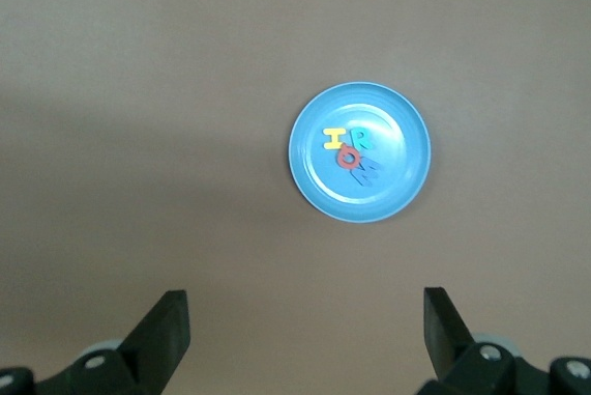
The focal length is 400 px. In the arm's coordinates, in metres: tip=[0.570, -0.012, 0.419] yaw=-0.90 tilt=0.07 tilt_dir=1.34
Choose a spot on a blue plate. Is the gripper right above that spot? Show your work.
Blue plate: at (359, 140)
Where the gripper would land: (336, 172)
Gap right in the image ~ 0.033 m
Gap up in the image ~ 0.045 m
Image right, in the arm's axes = (cos(yaw), sin(yaw)) = (cos(-0.90), sin(-0.90)) = (0.622, -0.783)
Image up, in the arm's axes = (-sin(yaw), cos(yaw)) = (0.783, 0.622)
Move = gap right * image right + gap up * image up = 0.033 * (0.622, -0.783) + 0.045 * (0.783, 0.622) = (0.056, 0.002) m
Target = tip + move = (0.570, -0.012) + (0.056, 0.002) = (0.626, -0.010) m
Length of the move = sqrt(0.056**2 + 0.002**2) = 0.056 m
Lined up (within 0.02 m)? 0.056 >= 0.02, so no
